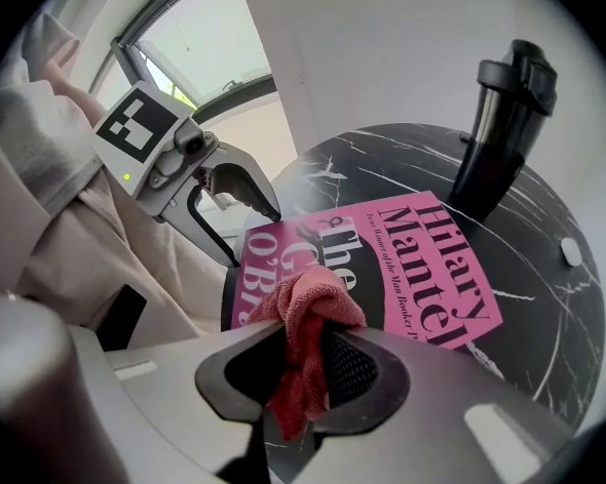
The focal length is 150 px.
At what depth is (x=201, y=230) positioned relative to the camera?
13.4 cm

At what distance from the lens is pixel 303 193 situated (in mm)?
254

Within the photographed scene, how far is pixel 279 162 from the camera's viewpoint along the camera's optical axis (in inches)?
43.04

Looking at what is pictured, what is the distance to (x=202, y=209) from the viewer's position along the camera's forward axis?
1624 mm

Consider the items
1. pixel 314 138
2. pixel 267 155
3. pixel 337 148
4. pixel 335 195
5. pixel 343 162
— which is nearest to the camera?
pixel 335 195

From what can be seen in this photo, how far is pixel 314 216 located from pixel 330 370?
14.6 cm

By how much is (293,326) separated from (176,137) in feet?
0.60

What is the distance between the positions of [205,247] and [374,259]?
6.22 inches

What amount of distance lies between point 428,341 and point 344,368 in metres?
0.07

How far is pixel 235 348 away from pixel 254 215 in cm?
21.7

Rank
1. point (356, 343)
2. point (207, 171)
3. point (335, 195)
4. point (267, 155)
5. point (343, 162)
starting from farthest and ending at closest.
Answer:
1. point (267, 155)
2. point (343, 162)
3. point (335, 195)
4. point (207, 171)
5. point (356, 343)

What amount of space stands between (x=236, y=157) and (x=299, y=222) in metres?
0.10

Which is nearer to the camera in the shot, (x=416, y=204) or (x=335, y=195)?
(x=416, y=204)

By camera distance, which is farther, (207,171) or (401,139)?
(401,139)

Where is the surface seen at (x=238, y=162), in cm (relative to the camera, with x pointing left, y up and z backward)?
(6.9, 8.6, -15.1)

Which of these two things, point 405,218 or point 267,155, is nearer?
point 405,218

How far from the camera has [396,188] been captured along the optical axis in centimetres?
20.9

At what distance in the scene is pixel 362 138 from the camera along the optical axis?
1.070ft

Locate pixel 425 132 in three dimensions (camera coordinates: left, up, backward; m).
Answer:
(-0.320, 0.289, -0.295)

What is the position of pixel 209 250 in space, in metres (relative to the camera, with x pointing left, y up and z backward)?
(0.092, -0.008, -0.138)

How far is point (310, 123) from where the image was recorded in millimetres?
559

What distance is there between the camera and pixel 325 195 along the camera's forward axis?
237 mm

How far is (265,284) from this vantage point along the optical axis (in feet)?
0.47
